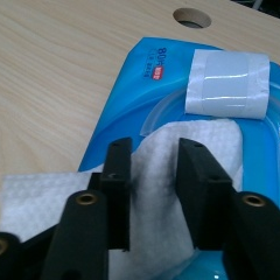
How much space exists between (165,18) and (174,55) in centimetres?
19.3

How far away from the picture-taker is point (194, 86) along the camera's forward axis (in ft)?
0.420

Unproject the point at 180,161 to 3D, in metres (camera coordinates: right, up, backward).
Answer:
(0.014, -0.008, -0.091)

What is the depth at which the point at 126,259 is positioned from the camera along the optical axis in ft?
0.273

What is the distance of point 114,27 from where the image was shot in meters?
0.292

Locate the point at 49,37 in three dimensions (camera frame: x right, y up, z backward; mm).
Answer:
(-97, 109, -265)

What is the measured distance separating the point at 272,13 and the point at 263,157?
218.4cm

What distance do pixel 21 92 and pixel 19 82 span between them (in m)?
0.014

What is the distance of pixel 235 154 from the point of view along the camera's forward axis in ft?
0.323

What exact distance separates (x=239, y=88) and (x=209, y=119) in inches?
0.83

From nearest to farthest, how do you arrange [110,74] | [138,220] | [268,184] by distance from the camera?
[138,220], [268,184], [110,74]

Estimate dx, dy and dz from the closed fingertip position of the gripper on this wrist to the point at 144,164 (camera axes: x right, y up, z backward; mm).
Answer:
(-3, -2, 20)

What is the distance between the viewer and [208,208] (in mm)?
71

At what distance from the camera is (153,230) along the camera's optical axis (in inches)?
3.42

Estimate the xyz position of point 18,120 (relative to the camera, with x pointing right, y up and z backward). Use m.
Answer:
(-0.097, 0.015, -0.198)

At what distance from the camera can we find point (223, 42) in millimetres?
302

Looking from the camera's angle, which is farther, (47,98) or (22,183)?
(47,98)

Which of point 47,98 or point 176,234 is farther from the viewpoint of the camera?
point 47,98

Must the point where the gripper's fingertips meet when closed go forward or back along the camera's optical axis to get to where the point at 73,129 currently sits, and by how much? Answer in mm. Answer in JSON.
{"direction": "forward", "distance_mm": 87}

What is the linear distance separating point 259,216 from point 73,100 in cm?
18.5

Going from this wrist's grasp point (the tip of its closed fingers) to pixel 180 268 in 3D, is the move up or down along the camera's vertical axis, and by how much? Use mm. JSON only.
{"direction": "down", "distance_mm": 37}

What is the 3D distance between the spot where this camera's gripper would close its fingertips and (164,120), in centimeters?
2.3

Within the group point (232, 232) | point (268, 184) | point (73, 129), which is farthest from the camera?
point (73, 129)

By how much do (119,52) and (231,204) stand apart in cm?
23.2

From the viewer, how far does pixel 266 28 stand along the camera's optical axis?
0.334 metres

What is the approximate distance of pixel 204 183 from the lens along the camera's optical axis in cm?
7.0

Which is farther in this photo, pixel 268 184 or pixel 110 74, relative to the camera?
pixel 110 74
